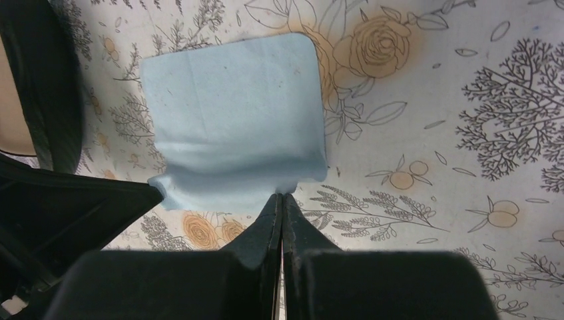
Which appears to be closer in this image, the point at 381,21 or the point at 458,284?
the point at 458,284

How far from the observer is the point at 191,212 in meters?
0.25

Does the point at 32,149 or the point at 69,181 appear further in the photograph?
the point at 32,149

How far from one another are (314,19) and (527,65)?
3.50 inches

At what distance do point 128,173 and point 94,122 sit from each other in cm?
5.4

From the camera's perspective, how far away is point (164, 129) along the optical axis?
221mm

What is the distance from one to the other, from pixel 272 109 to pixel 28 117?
182 mm

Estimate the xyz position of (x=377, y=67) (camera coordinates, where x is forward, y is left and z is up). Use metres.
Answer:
(0.133, -0.044, 0.043)

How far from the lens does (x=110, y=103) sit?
23.9 cm

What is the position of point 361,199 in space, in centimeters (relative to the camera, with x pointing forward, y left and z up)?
(16.5, -4.6, -2.2)

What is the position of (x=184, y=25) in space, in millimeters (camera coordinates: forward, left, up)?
(174, 59, 81)

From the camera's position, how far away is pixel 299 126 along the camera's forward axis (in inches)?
6.46

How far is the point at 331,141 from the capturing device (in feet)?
0.52

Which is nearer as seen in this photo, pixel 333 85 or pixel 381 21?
pixel 381 21

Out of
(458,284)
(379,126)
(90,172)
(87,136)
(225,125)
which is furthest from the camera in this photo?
(90,172)

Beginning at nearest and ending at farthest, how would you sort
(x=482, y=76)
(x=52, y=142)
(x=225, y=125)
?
1. (x=482, y=76)
2. (x=225, y=125)
3. (x=52, y=142)

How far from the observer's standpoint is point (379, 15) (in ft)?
0.41

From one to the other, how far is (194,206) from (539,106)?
209 millimetres

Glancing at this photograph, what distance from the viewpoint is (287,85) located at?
15.7 centimetres

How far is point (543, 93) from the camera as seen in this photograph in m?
0.11

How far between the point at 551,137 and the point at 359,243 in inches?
4.22

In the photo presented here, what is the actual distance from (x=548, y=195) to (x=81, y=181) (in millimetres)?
252

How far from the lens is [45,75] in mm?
205
